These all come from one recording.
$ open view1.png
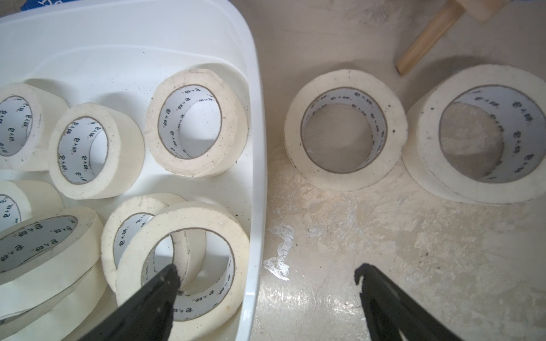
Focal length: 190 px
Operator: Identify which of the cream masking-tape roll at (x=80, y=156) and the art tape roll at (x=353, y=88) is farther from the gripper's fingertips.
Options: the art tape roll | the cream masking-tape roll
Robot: the cream masking-tape roll
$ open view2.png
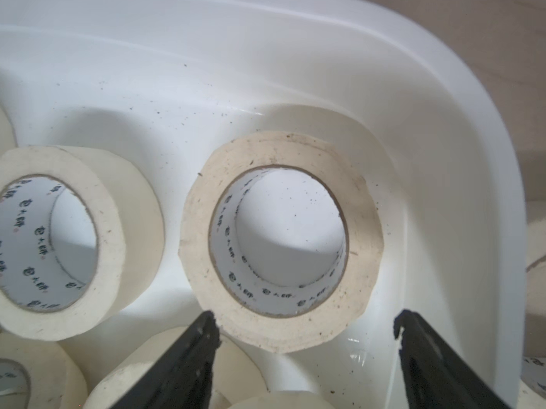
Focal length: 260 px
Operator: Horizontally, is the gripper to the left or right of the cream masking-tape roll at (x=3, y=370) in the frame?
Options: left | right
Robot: right
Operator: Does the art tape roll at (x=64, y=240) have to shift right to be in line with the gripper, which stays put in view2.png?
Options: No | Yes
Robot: Yes
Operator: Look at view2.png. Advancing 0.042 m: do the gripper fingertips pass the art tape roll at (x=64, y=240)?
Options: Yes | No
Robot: No
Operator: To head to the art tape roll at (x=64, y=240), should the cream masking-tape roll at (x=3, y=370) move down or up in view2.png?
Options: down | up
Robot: up
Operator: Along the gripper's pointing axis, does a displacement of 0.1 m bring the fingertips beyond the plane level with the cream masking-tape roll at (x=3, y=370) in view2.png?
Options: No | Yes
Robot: Yes
